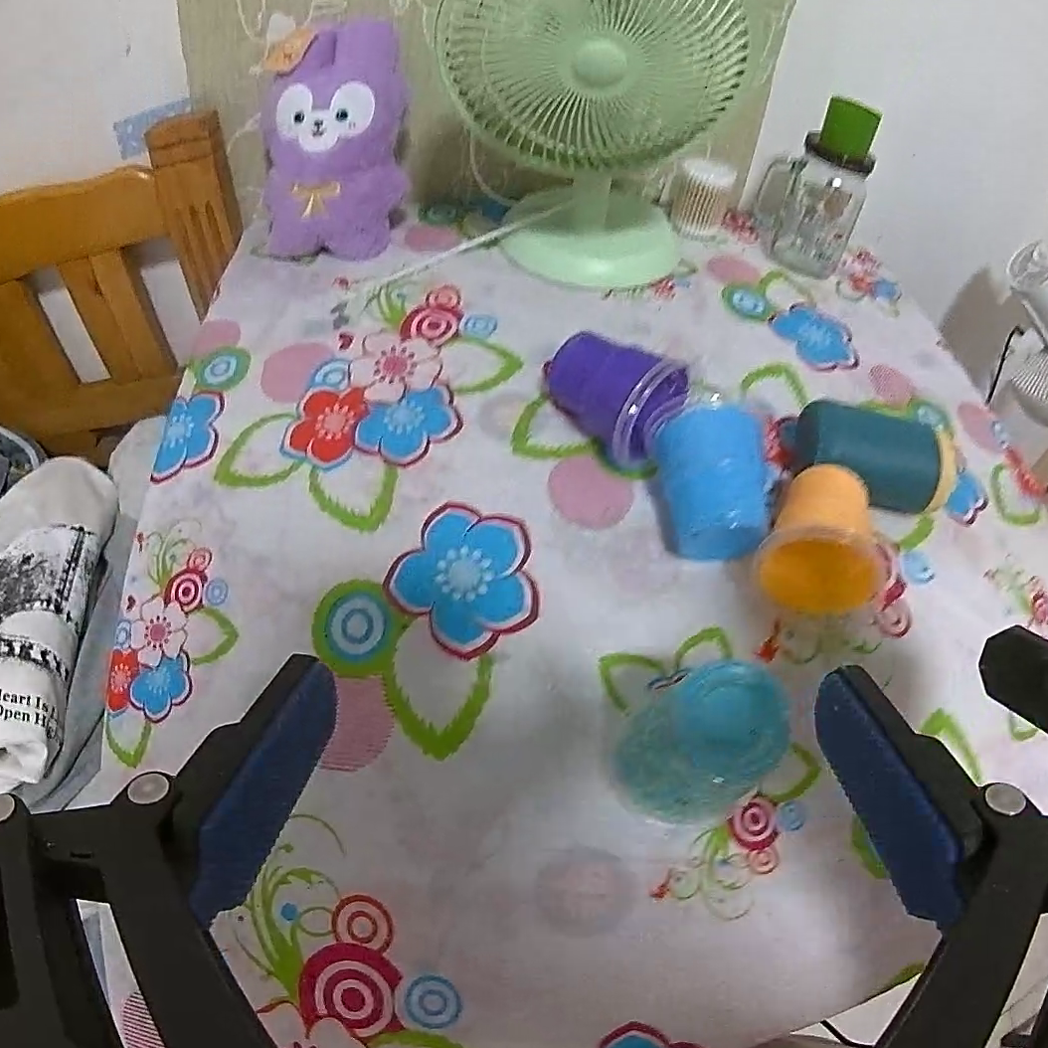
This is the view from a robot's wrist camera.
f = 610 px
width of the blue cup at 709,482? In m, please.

~0.064m.

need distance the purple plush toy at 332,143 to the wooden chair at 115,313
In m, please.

~0.360m.

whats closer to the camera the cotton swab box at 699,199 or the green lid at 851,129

The green lid.

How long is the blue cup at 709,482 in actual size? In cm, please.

~9.2cm.

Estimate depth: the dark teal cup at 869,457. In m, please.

~0.365m.

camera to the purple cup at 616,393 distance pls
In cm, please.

~35.7cm.

